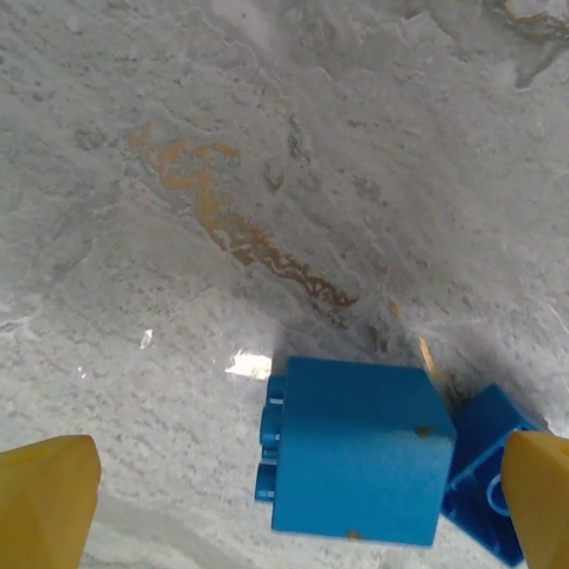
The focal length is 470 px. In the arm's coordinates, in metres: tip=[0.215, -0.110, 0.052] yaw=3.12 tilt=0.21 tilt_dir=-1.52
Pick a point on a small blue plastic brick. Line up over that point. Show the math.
Small blue plastic brick: pixel (358, 438)
Spot straight below the gripper: (298, 436)
Error right in the picture ≈ 0.013 m
Error up in the picture ≈ 0.000 m
Picture right, in the arm's axes = (cos(yaw), sin(yaw)) = (cos(3.12), sin(3.12)) = (-1.000, 0.022)
Picture up, in the arm's axes = (-sin(yaw), cos(yaw)) = (-0.022, -1.000)
Move = error right · picture right + error up · picture up = 0.013 · (-1.000, 0.022) + 0.000 · (-0.022, -1.000) = (-0.013, 0.000) m
New position = tip + move = (0.215, -0.110) + (-0.013, 0.000) = (0.202, -0.110) m
Distance to move = √((-0.013)² + 0.000²) = 0.013 m
Lined up already (within 0.02 m)? 0.013 < 0.02, so yes
